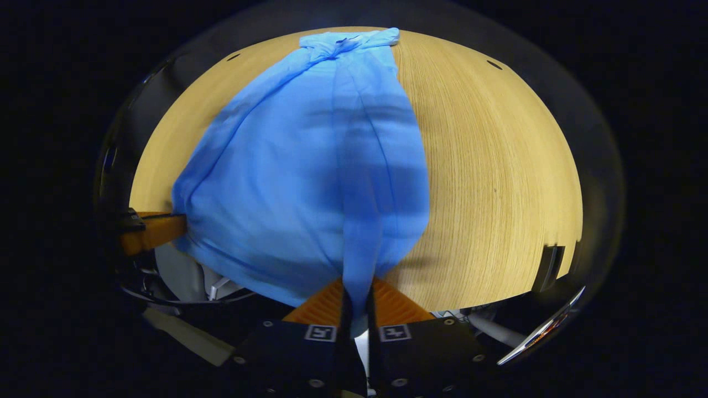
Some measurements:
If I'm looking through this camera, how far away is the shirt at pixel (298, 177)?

about 14.6 cm

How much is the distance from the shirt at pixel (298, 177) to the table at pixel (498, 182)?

about 19.9 cm

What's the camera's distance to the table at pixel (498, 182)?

about 14.1 cm

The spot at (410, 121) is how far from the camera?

about 15.0 cm

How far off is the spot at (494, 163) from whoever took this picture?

about 14.5 cm

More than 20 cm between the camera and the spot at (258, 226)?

no

